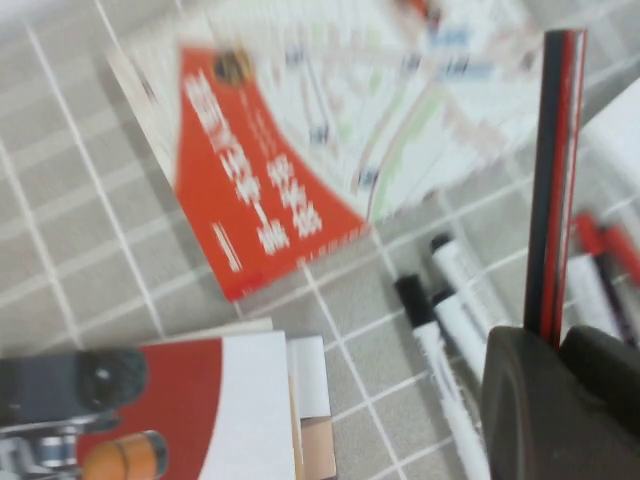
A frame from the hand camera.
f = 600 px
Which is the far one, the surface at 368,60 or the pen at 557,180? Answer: The surface at 368,60
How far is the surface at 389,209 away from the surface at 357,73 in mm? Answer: 90 mm
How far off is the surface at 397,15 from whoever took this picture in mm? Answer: 386 mm
